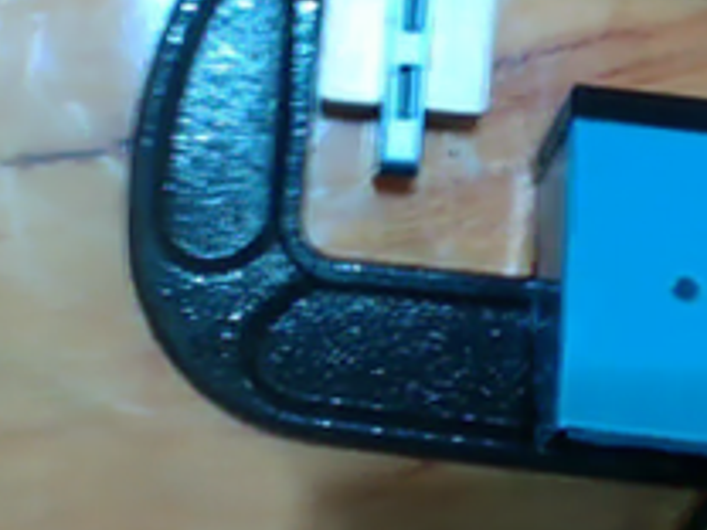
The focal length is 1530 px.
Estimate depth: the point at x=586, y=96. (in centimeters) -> Approx. 33.6cm
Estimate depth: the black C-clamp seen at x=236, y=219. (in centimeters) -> Approx. 36.1cm
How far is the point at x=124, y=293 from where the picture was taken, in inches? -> Approx. 14.6in
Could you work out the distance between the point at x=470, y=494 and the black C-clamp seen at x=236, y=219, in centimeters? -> Approx. 8.9cm
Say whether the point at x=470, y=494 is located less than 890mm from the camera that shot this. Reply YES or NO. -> YES
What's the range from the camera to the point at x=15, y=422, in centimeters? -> Approx. 37.1cm
